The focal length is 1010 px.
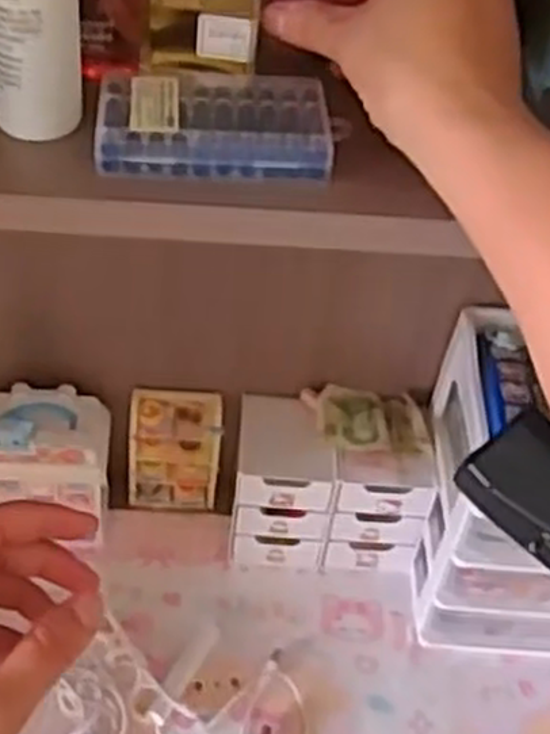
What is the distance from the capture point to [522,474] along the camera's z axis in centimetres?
32.4

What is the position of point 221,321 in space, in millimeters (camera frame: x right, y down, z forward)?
(-44, -37, 822)

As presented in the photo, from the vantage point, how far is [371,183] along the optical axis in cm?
43.0

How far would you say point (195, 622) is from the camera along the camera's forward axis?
852 millimetres

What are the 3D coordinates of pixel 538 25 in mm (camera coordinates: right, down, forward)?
(127, -167, 498)

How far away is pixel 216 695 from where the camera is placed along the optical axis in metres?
0.815

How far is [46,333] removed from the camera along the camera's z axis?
81.6cm

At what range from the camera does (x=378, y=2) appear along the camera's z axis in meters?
0.413

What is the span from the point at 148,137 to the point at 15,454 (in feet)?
1.463

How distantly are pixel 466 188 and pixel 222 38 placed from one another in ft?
0.488

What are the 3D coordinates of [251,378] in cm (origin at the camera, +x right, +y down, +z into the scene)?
(-2.1, 0.9, 85.6)

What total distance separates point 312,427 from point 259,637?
18.0 cm

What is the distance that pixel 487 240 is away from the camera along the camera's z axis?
1.216 feet

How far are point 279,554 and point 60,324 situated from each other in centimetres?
28.1

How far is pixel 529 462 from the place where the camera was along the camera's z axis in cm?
32.3

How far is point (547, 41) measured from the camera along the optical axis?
486 mm
